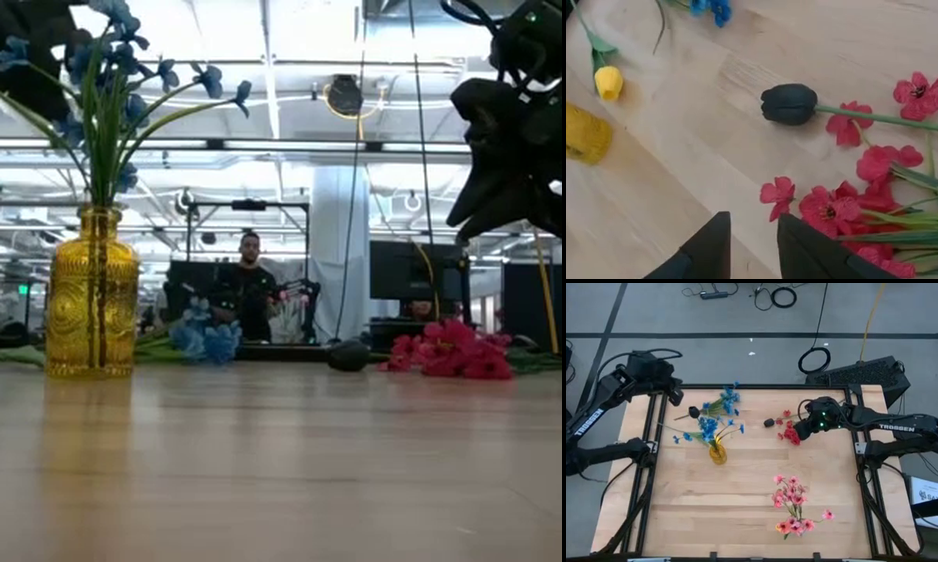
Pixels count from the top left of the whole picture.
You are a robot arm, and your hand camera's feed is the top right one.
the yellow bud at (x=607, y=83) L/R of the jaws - Left
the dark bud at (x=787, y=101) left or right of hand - Right
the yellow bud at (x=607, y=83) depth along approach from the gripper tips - 28.8 centimeters
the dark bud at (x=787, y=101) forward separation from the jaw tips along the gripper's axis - 14.9 centimeters
